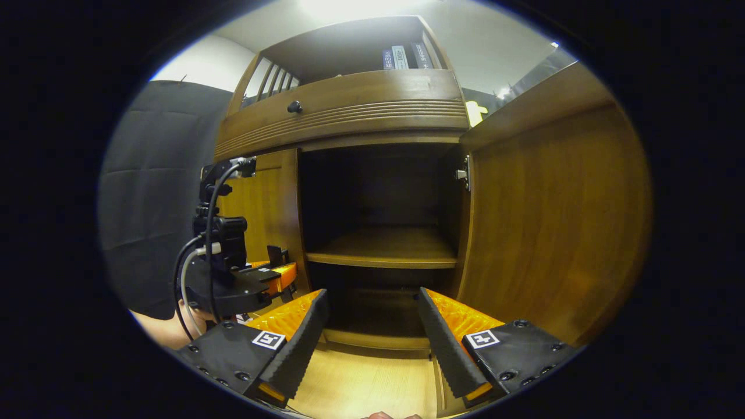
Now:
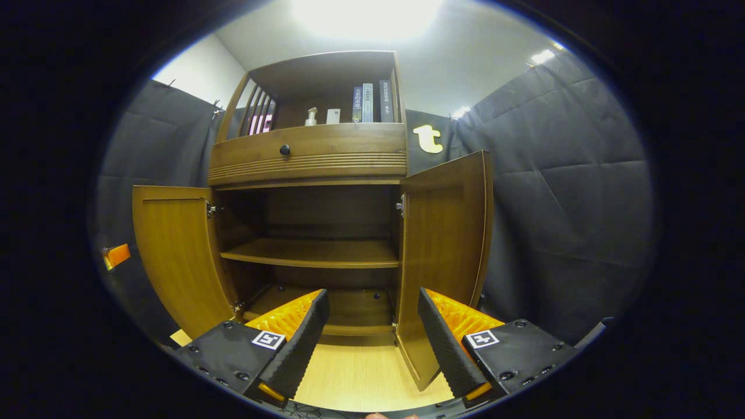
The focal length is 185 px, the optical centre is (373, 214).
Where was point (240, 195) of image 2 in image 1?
hidden
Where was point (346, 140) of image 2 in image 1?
[374, 88]
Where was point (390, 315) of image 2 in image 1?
hidden
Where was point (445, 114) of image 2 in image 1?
[489, 92]
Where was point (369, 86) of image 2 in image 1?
[399, 48]
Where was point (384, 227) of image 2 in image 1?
[434, 212]
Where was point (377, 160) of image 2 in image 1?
[423, 109]
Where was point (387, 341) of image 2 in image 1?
[424, 354]
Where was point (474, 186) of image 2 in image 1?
moved
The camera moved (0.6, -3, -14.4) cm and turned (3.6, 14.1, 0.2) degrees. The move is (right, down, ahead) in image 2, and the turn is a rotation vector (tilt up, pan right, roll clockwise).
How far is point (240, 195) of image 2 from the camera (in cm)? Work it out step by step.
Same point in image 1: hidden, so can't triangulate
Depth ≈ 55.0 cm
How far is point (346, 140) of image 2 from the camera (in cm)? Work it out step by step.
Same point in image 1: (374, 88)
Lens distortion: too large to triangulate
Depth ≈ 39.8 cm
